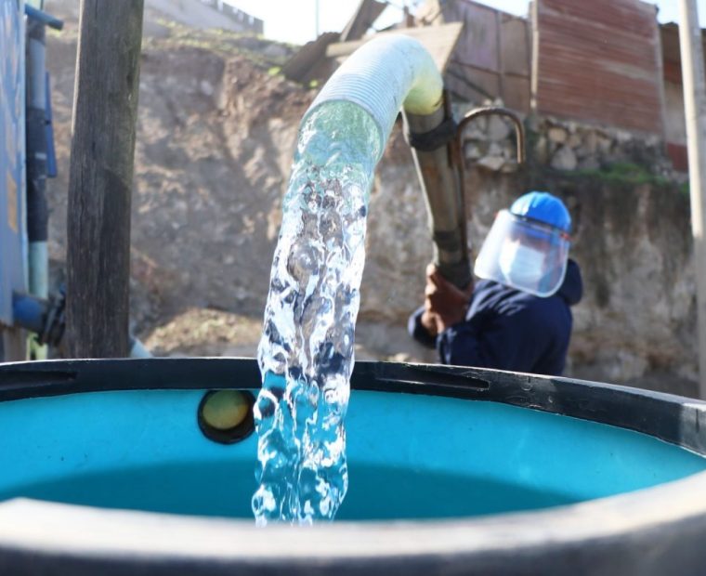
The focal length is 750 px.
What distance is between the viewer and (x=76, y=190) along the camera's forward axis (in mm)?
2150

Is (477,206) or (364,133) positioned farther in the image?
(477,206)

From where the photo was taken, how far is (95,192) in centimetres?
213

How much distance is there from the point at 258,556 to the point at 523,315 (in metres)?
2.15

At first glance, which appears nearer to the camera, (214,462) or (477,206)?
(214,462)

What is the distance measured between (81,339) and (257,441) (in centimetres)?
116

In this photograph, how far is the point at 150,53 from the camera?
33.0 ft

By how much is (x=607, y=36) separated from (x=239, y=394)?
972 cm

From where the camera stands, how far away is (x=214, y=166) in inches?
354

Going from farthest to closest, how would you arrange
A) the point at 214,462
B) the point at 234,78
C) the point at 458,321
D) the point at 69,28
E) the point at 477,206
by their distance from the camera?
the point at 69,28 → the point at 234,78 → the point at 477,206 → the point at 458,321 → the point at 214,462

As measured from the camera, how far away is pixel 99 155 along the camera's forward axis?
2.12 m

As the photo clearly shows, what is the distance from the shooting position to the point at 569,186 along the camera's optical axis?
323 inches

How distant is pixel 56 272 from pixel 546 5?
6.55 meters

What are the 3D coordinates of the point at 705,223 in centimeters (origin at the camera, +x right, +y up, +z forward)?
(207, 38, 441)

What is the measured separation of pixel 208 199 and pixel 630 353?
16.7 feet

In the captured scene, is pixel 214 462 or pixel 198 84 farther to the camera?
pixel 198 84

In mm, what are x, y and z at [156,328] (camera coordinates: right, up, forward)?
(-1954, -402, 7488)

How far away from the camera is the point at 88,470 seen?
112 cm

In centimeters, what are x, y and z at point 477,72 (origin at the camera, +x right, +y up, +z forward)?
(150, 258, 902)

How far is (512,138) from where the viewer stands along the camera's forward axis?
803cm

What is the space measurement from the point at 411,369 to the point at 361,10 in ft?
27.2

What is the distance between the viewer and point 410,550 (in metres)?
0.34

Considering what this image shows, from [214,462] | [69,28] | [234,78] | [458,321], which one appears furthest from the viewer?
[69,28]
